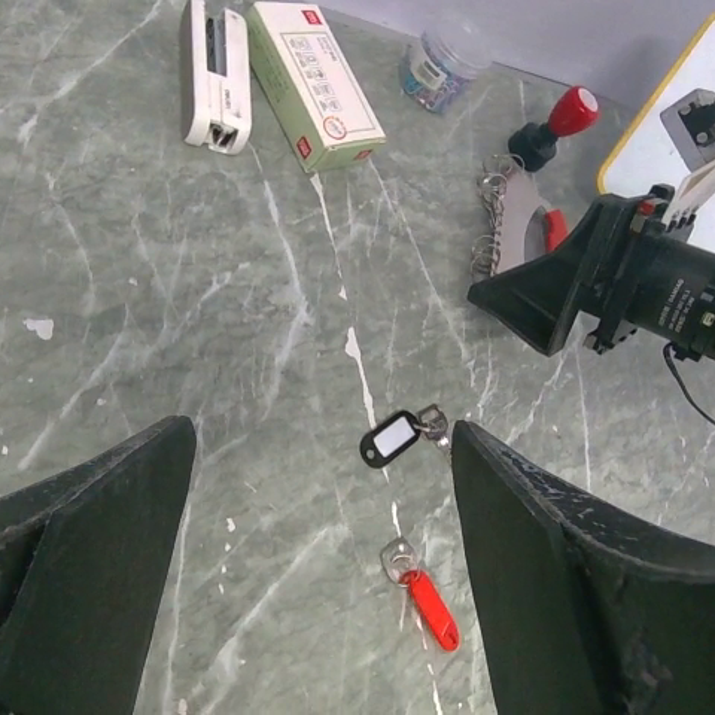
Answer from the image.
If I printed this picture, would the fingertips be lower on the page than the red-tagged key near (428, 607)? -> No.
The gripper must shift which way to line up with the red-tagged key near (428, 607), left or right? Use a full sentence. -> To center on the red-tagged key near (428, 607), the arm must translate right.
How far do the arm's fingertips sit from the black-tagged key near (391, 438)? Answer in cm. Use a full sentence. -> The separation between the fingertips and the black-tagged key near (391, 438) measures 21.5 cm.
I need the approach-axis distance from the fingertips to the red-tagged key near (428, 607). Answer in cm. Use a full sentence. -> The axial distance from the jaws to the red-tagged key near (428, 607) is 2.4 cm.
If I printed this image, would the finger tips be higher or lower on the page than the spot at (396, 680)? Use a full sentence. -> In the image, the finger tips appear higher than the spot at (396, 680).
